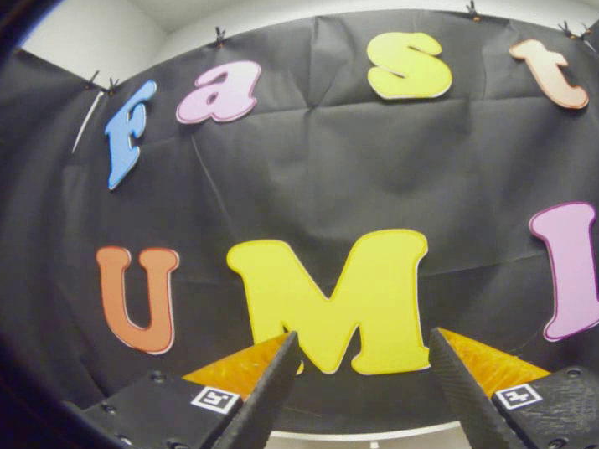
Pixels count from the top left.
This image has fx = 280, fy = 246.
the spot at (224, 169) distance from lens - 530 mm.
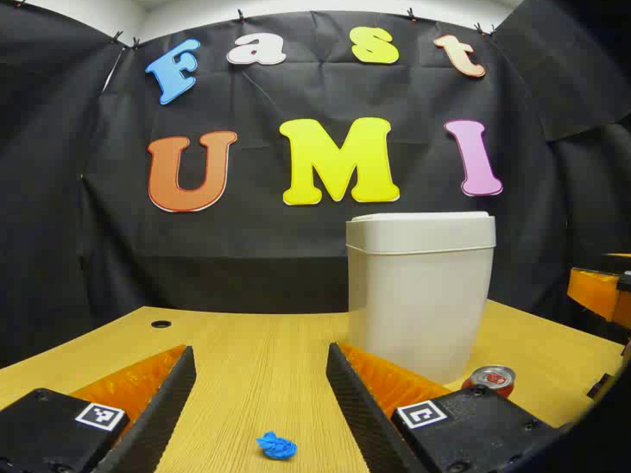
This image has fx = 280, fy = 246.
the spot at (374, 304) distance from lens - 304 mm.
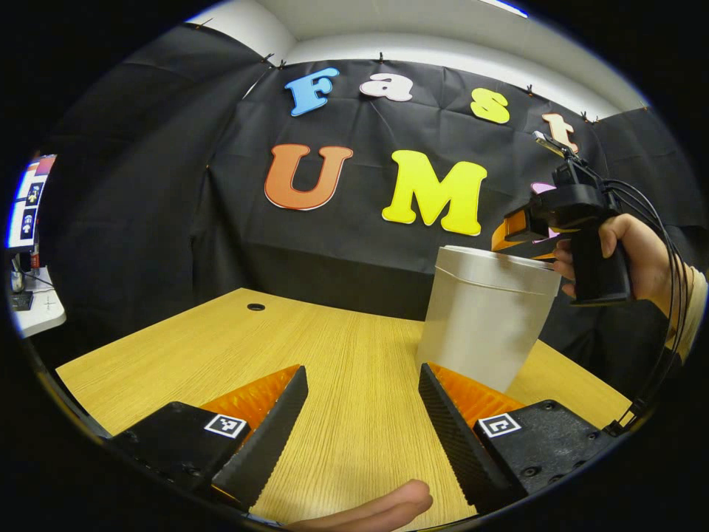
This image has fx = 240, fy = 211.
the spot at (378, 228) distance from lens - 709 mm.
